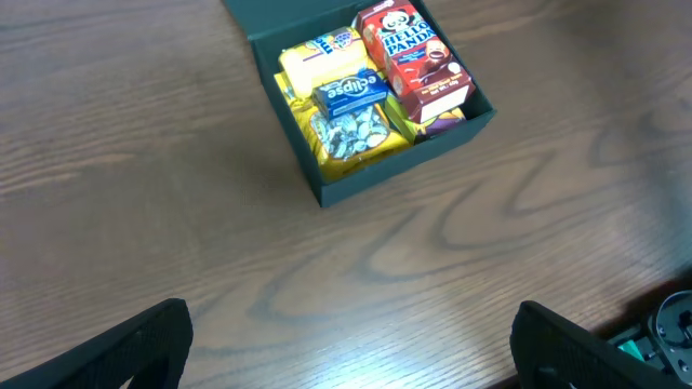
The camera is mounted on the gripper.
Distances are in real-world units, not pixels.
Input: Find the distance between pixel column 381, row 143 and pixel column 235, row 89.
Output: 19.8 centimeters.
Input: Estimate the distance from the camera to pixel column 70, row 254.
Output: 37.0 centimeters.
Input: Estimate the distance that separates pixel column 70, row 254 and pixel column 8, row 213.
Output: 8.5 centimeters.
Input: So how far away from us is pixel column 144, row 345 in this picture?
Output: 7.5 centimeters.
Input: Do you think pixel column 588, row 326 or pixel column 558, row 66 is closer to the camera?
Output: Pixel column 588, row 326.
